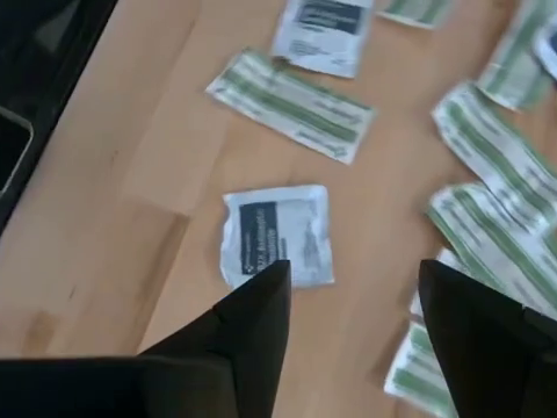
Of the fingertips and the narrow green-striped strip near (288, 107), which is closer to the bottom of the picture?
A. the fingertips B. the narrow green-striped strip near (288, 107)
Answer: A
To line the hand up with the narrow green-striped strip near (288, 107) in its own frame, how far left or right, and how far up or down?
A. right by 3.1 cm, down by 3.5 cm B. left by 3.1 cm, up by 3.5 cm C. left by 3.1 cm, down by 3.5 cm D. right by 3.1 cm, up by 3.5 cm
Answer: B
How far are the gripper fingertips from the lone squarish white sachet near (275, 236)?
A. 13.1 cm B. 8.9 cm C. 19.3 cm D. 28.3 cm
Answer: B
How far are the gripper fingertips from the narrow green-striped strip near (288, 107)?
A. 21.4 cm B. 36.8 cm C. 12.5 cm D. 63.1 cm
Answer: C
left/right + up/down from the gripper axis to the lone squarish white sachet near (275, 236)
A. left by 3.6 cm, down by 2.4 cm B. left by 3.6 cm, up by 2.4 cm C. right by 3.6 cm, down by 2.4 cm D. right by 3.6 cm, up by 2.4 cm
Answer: A
